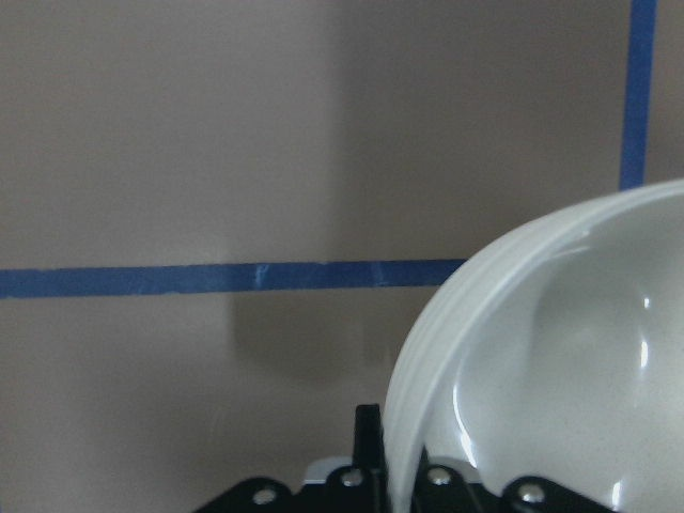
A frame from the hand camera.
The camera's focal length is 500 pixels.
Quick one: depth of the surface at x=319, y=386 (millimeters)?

185 millimeters

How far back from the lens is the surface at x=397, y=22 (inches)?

6.7 inches

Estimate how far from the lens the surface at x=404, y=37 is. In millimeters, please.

171 millimeters

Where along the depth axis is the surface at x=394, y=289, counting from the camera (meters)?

0.183 meters

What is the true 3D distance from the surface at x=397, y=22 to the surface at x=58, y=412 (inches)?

7.1 inches

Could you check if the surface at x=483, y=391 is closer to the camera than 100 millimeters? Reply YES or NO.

NO

